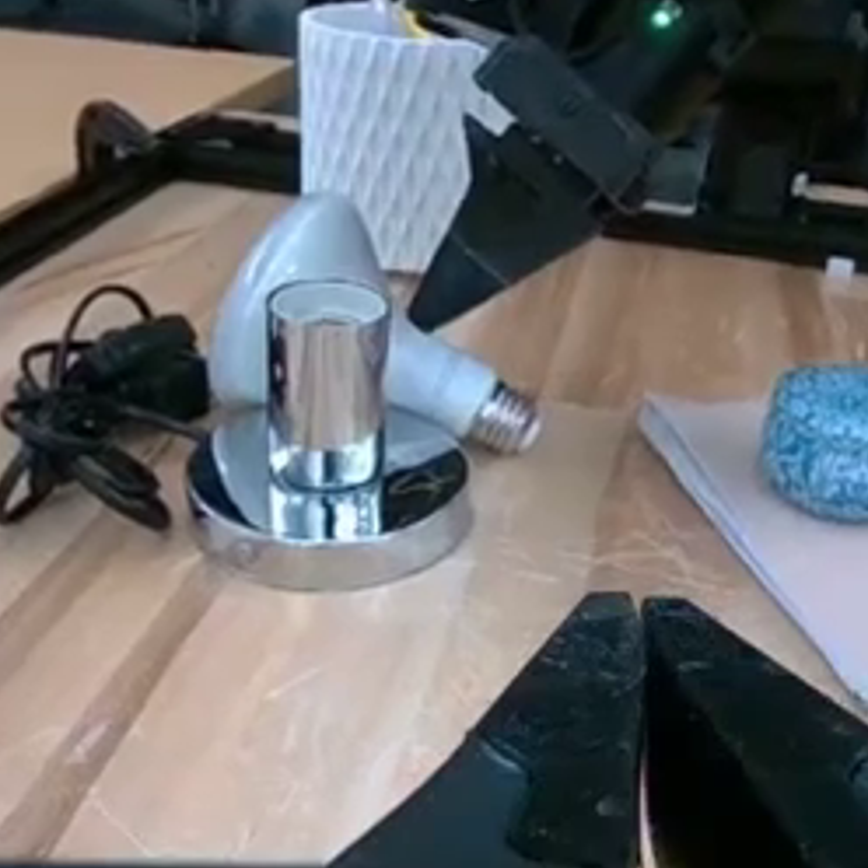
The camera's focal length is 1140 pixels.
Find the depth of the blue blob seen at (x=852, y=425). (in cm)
Maybe 38.6 centimetres.
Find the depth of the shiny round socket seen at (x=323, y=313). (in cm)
Maybe 35.5 centimetres.
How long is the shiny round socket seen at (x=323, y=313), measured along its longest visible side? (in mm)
Maybe 67 millimetres.
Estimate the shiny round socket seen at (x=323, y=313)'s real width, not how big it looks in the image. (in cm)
Approximately 3.5 centimetres.
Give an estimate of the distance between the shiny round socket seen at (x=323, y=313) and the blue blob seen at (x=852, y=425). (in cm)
Best guess: 18.1 centimetres.
